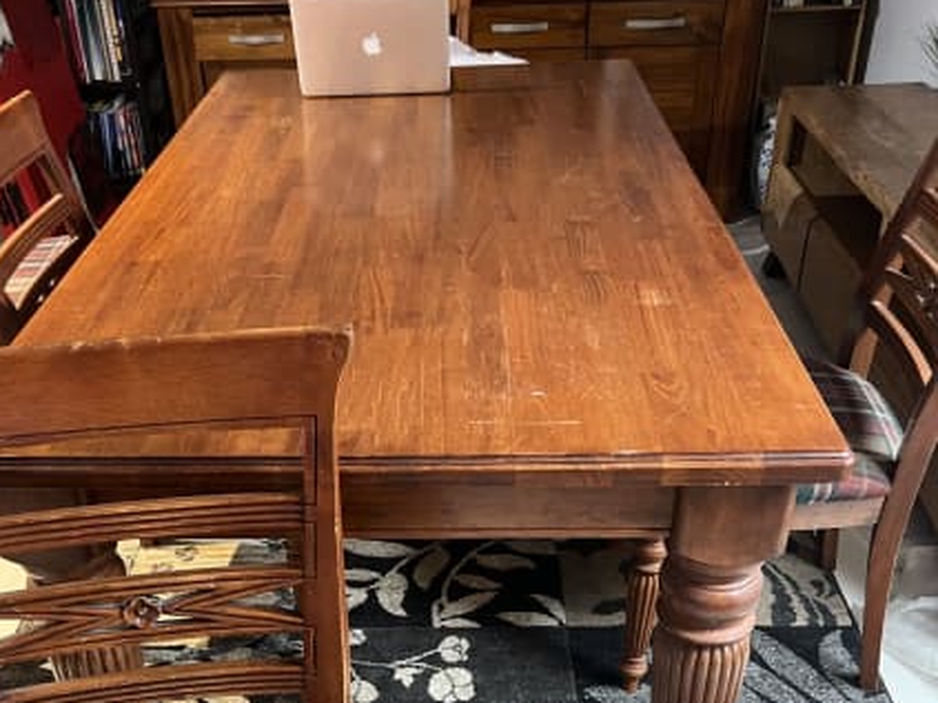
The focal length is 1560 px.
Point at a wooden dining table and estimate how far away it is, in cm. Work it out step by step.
Position in the image: (504, 340)
Opposite edges: (205, 100), (777, 553)
Apparent size = √((777 − 205)² + (553 − 100)²) = 730 px
Physical size ≈ 98.5 cm
Distance from the camera = focal length × physical size ÷ apparent size = 1560 × 98.5 ÷ 730 = 210.5 cm
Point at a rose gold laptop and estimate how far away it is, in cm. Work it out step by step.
Position in the image: (371, 41)
Opposite edges: (296, 41), (449, 43)
Apparent size = √((449 − 296)² + (43 − 41)²) = 153 px
Physical size ≈ 26.8 cm
Distance from the camera = focal length × physical size ÷ apparent size = 1560 × 26.8 ÷ 153 = 273.3 cm
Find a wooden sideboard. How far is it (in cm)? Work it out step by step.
Position in the image: (539, 25)
Opposite edges: (158, 16), (761, 52)
Apparent size = √((761 − 158)² + (52 − 16)²) = 604 px
Physical size ≈ 144.2 cm
Distance from the camera = focal length × physical size ÷ apparent size = 1560 × 144.2 ÷ 604 = 372.4 cm
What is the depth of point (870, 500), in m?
2.319
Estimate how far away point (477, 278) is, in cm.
215.7
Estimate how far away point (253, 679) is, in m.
1.872
